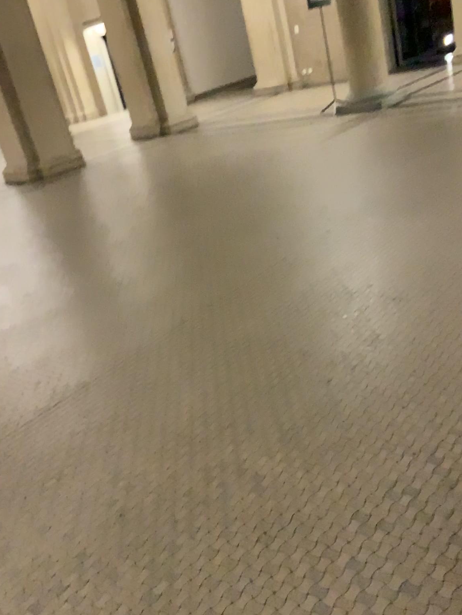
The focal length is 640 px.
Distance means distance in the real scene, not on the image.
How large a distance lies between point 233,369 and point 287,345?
0.28 metres

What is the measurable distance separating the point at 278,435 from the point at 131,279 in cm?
226

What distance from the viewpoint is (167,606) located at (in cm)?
171

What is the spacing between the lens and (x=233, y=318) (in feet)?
10.9

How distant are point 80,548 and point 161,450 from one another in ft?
1.58

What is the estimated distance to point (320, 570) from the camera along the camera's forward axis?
1696mm

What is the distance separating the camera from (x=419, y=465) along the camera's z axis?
1.97m

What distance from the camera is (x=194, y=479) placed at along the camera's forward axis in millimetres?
2172

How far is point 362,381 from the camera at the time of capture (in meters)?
2.47

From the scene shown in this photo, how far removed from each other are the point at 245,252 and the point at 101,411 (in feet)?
5.99

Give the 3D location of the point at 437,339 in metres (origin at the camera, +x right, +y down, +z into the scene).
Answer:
(0.85, 0.13, 2.63)

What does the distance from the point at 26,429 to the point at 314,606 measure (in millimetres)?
1607

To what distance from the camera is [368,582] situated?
163 cm

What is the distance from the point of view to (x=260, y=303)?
341cm

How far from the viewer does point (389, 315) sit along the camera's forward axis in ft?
9.63

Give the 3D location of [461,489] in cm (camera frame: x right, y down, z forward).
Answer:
(66, 52, 183)

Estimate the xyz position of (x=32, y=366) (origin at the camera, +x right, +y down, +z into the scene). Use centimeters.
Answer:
(-103, 30, 336)

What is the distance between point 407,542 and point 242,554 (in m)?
0.45
